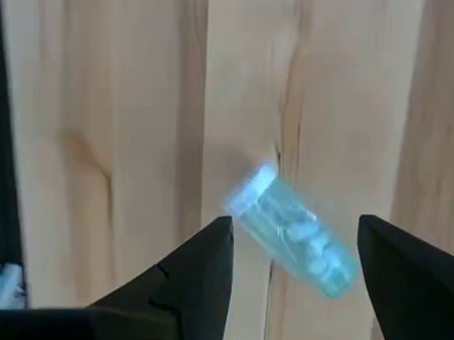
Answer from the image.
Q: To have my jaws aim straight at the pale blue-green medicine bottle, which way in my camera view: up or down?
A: Down
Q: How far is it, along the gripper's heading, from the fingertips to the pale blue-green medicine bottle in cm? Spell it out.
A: Five centimetres
